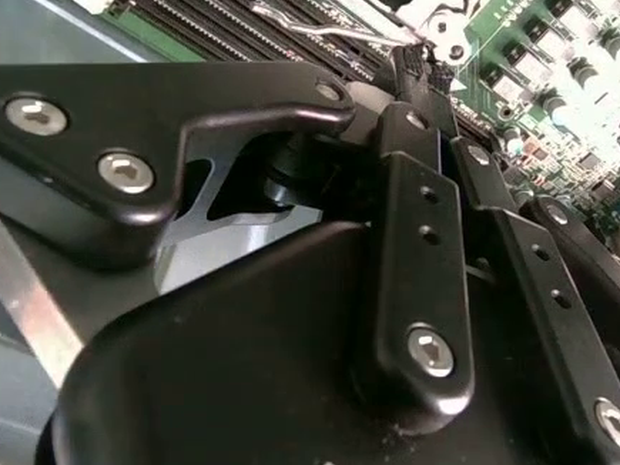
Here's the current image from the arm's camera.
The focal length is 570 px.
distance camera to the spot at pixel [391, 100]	0.148 metres
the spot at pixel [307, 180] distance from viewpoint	0.122 metres
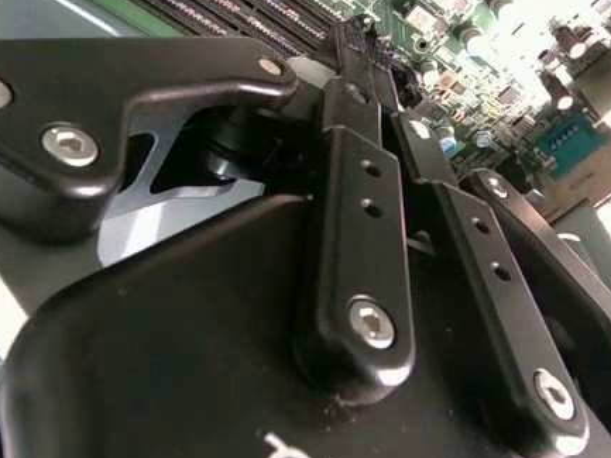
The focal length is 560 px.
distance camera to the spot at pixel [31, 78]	0.082 metres
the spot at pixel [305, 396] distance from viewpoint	0.068 metres
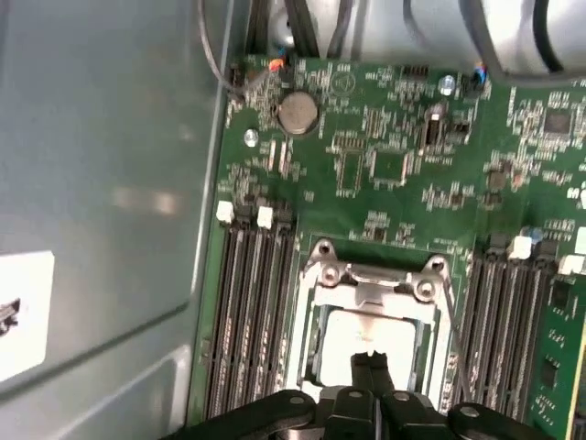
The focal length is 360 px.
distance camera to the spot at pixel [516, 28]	0.178 metres
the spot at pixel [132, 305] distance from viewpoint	0.136 metres
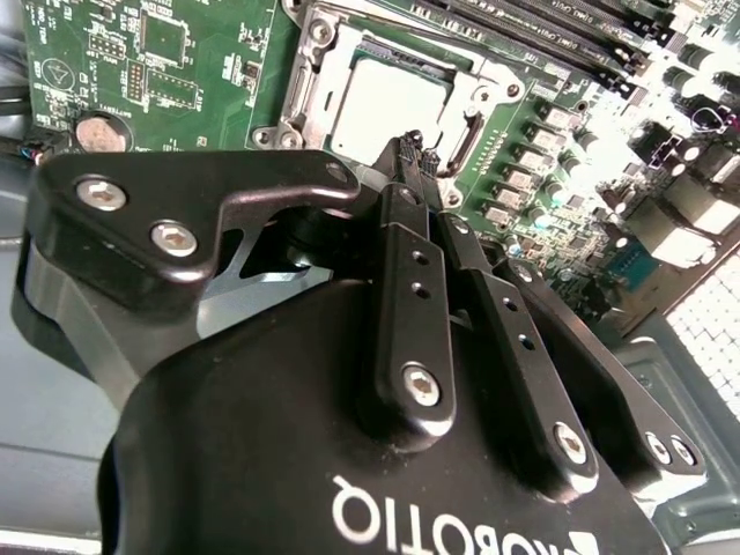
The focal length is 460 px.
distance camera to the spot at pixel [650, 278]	0.237 metres
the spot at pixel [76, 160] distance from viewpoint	0.079 metres
